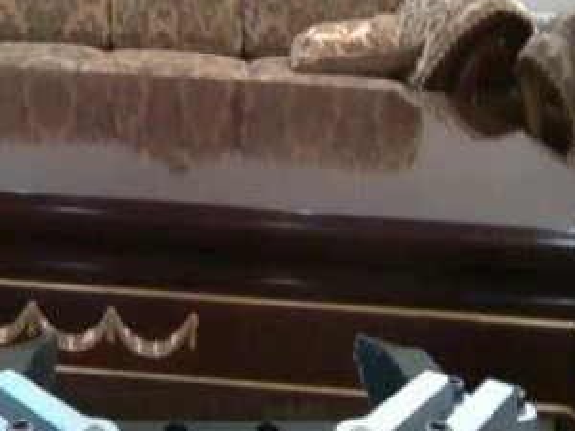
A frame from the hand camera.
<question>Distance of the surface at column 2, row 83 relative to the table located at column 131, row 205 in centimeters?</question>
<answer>Somewhere around 69.7 centimetres.</answer>
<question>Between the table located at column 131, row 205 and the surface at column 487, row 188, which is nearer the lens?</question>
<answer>Closer: the table located at column 131, row 205</answer>
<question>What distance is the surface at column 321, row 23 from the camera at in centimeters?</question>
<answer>The camera is 244.8 centimetres from the surface at column 321, row 23.</answer>
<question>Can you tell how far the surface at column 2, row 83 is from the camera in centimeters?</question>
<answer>Estimated at 131.3 centimetres.</answer>
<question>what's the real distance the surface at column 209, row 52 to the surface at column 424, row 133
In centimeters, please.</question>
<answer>Straight line: 133.3 centimetres.</answer>
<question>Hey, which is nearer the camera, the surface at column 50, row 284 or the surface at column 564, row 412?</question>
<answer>The surface at column 50, row 284, it seems.</answer>
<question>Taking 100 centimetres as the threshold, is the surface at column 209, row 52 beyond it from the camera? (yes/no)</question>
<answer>yes</answer>
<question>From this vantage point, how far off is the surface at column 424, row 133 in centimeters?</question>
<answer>128.8 centimetres from the camera.</answer>
